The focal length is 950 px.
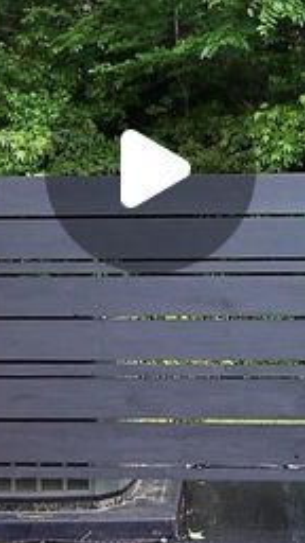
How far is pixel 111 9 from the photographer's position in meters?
9.78

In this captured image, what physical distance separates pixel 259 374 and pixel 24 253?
3.01ft

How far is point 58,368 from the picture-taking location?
134 inches

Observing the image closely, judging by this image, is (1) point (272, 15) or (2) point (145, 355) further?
(1) point (272, 15)

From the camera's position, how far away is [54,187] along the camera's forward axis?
336 cm

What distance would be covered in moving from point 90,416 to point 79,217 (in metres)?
0.70

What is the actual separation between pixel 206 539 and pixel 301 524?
1.26 ft

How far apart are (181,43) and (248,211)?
19.1 ft

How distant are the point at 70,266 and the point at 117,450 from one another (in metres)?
0.66

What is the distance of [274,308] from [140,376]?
0.52 m

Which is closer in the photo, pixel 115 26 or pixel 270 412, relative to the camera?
pixel 270 412

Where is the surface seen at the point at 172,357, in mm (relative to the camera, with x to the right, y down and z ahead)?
(70, 293, 3353)

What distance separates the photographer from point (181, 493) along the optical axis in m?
3.75

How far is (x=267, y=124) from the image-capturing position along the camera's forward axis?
8.46 metres

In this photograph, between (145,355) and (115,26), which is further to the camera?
(115,26)

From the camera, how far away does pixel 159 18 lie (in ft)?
31.0

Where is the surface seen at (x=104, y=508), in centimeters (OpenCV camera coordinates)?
(-17, 84, 353)

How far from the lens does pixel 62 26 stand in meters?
10.1

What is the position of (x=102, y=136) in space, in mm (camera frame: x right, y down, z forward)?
(-525, -1417, 9974)

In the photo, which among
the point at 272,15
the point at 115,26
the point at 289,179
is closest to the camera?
the point at 289,179

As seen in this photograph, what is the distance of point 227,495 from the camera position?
13.0 ft

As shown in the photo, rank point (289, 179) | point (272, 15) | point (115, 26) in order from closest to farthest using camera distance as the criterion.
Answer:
1. point (289, 179)
2. point (272, 15)
3. point (115, 26)

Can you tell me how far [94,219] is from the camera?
3.34 metres
